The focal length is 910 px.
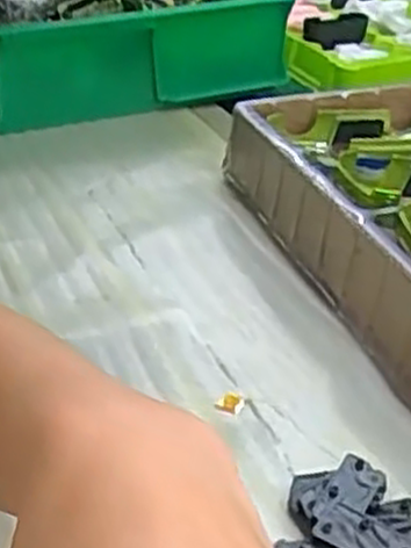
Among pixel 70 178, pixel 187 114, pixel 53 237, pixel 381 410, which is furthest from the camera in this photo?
pixel 187 114

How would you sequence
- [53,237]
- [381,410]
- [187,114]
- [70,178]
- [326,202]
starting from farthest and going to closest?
[187,114]
[70,178]
[53,237]
[326,202]
[381,410]

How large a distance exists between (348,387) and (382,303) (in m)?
0.047

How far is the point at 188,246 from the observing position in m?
0.522

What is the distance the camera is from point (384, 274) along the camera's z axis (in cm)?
42.7

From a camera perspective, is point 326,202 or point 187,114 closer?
point 326,202

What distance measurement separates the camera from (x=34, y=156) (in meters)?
0.636

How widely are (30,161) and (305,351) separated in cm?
27.8

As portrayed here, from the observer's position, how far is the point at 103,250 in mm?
517

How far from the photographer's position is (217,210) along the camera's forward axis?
1.830 ft

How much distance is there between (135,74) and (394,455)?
1.321ft

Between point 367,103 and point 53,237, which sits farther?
point 367,103

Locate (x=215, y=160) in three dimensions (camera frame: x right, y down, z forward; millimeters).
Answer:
(7, -76, 608)

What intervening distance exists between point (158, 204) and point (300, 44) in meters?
0.310

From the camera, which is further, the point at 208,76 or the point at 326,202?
the point at 208,76

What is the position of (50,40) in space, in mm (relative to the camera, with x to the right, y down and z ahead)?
(-110, -166, 636)

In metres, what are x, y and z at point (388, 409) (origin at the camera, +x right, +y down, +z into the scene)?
(0.080, 0.059, 0.405)

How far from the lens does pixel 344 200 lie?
0.462 meters

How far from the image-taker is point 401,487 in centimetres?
35.9

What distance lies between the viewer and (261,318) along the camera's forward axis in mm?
464

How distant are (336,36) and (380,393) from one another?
477 mm

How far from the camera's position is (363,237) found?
0.440 metres
